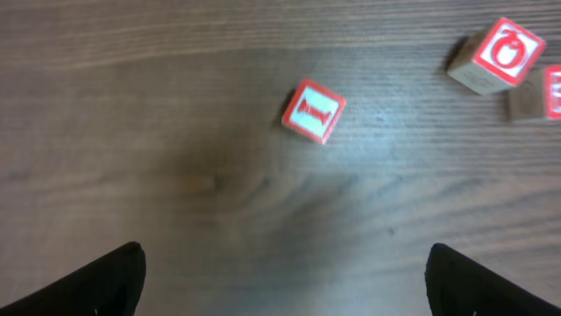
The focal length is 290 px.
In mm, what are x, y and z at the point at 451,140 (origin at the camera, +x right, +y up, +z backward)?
(117, 13, -194)

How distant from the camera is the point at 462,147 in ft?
0.637

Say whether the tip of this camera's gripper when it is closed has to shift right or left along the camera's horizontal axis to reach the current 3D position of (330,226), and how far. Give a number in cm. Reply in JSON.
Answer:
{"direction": "right", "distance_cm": 3.5}

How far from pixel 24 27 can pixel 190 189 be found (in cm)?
17.3

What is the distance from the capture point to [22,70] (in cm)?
21.3

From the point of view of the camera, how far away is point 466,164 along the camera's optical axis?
0.638 ft

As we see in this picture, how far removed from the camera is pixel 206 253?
21.1cm

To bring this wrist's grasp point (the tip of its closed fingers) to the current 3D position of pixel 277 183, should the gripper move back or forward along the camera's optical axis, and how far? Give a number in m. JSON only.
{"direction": "forward", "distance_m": 0.109}

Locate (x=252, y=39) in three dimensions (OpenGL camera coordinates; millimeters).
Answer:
(-20, 83, -200)

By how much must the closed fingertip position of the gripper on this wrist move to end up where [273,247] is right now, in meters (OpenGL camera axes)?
(-0.005, -0.031, -0.112)

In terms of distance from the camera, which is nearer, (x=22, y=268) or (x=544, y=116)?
(x=544, y=116)

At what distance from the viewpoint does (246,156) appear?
0.205m

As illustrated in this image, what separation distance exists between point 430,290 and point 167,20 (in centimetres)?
22.3

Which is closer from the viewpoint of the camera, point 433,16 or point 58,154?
point 433,16

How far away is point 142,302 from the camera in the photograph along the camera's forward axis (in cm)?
21.6

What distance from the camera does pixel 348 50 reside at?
0.643 feet

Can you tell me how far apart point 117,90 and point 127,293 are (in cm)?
17.0

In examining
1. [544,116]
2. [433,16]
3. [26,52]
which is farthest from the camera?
[26,52]

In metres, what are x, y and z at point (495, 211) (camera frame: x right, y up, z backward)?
(0.148, -0.037, -0.195)

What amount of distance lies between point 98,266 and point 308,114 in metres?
0.128

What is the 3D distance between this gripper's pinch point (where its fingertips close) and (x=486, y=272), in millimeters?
58

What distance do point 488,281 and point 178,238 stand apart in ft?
0.636

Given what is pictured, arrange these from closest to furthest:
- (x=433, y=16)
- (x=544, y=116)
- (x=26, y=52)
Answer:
(x=544, y=116), (x=433, y=16), (x=26, y=52)

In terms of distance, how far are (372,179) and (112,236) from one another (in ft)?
0.650

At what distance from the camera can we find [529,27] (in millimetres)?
187

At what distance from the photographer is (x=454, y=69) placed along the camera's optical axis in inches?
7.12

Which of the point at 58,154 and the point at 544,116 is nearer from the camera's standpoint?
the point at 544,116
